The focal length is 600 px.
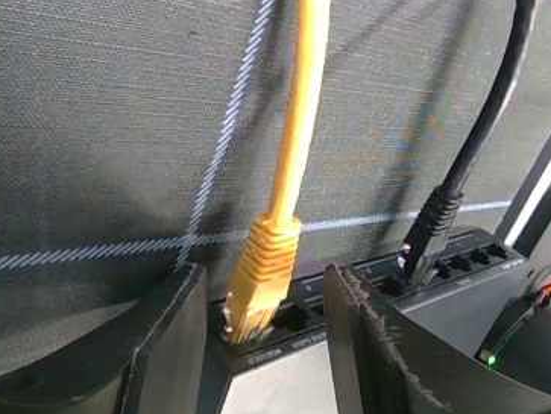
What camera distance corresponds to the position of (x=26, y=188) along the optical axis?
0.360 ft

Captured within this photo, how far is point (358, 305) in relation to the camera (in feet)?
0.392

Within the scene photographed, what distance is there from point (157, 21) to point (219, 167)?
40 mm

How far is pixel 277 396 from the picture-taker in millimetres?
163

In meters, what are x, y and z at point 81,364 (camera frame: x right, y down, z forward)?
(-0.028, 0.022, 0.084)

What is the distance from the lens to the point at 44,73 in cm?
10.0

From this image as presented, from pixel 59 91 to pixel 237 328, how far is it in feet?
0.241

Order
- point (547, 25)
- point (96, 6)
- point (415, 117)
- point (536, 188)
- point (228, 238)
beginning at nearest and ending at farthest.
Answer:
point (96, 6), point (228, 238), point (415, 117), point (547, 25), point (536, 188)

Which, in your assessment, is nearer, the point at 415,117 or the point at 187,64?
the point at 187,64

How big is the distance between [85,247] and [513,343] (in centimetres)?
25.5

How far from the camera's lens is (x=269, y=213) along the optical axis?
0.140 m

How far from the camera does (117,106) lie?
0.113m

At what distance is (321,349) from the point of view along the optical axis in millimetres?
165

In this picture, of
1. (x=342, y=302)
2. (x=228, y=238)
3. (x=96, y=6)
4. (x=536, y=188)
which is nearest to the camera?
(x=96, y=6)

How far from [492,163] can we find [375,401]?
0.162 m

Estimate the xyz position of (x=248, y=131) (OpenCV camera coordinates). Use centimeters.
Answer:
(-0.6, -1.7, 13.8)

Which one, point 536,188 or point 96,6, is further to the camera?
point 536,188

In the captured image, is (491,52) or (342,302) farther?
(491,52)

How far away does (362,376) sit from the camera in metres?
0.108

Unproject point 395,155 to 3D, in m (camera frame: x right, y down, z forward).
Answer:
(0.037, -0.016, 0.184)

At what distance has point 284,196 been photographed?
0.448 feet

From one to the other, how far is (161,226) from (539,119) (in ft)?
0.567

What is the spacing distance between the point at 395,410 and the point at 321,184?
9.2cm
